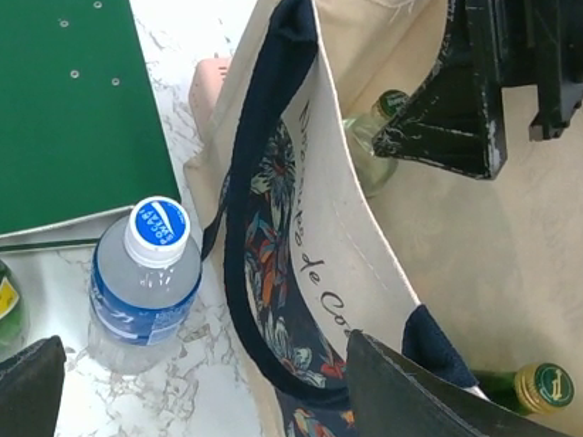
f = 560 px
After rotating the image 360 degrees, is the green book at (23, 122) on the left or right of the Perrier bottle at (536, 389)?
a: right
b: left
b: left
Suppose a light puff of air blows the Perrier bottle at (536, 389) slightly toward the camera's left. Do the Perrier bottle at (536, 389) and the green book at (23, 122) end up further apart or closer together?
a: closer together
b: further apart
a: closer together
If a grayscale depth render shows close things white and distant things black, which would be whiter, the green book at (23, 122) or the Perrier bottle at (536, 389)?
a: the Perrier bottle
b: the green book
a: the Perrier bottle
